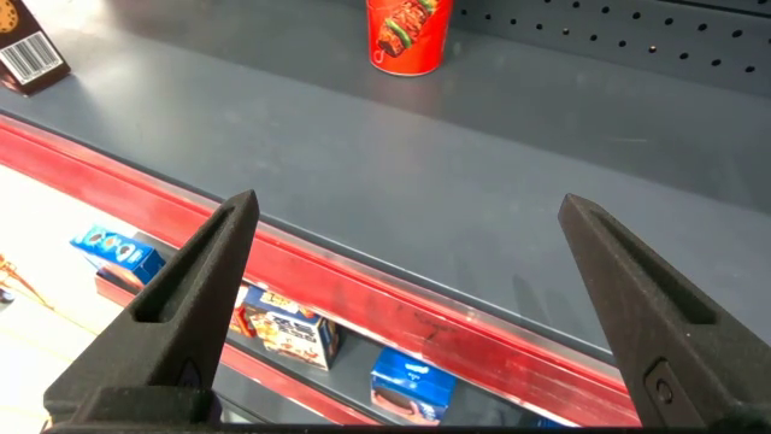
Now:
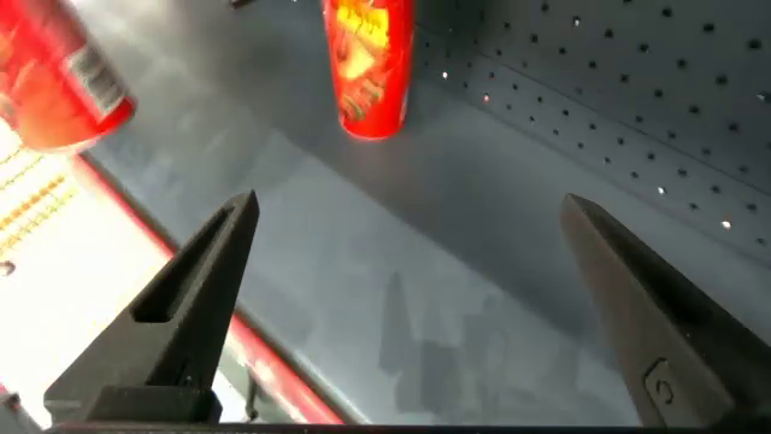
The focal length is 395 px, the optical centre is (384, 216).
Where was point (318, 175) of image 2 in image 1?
[303, 91]
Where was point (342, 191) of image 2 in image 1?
[336, 100]
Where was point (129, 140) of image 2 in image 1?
[48, 99]
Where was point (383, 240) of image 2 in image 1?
[401, 131]
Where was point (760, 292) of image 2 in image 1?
[753, 104]
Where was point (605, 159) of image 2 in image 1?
[577, 32]
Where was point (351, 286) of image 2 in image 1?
[385, 177]
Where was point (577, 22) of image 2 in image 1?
out of view
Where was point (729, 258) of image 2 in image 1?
[714, 87]
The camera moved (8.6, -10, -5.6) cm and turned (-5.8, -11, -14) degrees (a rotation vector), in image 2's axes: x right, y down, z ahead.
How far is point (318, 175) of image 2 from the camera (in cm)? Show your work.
In image 1: (303, 91)
Lens distortion: small
Corrected for the turn = (303, 91) rotated by (5.8, 11, 14) degrees = (416, 40)
Parallax in y = 40 − 175 = -135 px
Pixels from centre = 40 − 216 = -176 px
Depth = (focal length × move down − pixels from centre × move ahead) / parallax = (395 × (-10) − (-176) × (-5.6)) / (-135) = (-3950 − 985.6) / (-135) = -4935.6 / (-135) = 36.6 cm
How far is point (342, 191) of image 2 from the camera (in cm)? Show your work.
In image 1: (336, 100)
Lens distortion: small
Corrected for the turn = (336, 100) rotated by (5.8, 11, 14) degrees = (447, 56)
Parallax in y = 56 − 191 = -135 px
Pixels from centre = 56 − 216 = -160 px
Depth = (focal length × move down − pixels from centre × move ahead) / parallax = (395 × (-10) − (-160) × (-5.6)) / (-135) = (-3950 − 896) / (-135) = -4846 / (-135) = 35.9 cm
